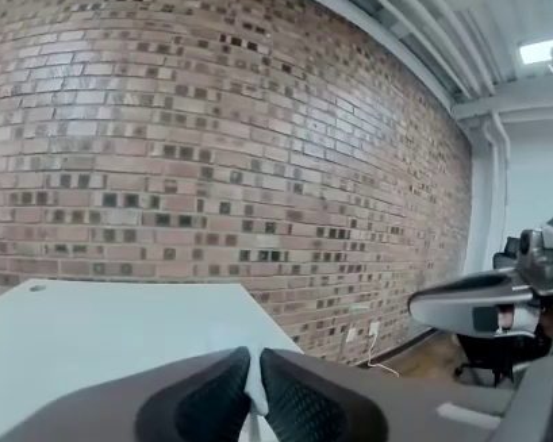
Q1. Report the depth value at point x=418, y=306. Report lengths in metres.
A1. From the lens, point x=418, y=306 is about 0.156 metres away.

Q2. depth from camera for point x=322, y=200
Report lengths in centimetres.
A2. Measured from the camera, point x=322, y=200 is 95.3 centimetres away.

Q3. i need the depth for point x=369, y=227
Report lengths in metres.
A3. Measured from the camera, point x=369, y=227 is 1.124 metres away.

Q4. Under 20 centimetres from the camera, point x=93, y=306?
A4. No.

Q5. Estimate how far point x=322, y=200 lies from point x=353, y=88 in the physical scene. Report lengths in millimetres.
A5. A string stretched from point x=353, y=88 to point x=322, y=200 would measure 693 millimetres.

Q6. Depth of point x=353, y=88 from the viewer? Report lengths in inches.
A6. Point x=353, y=88 lies at roughly 41.1 inches from the camera.

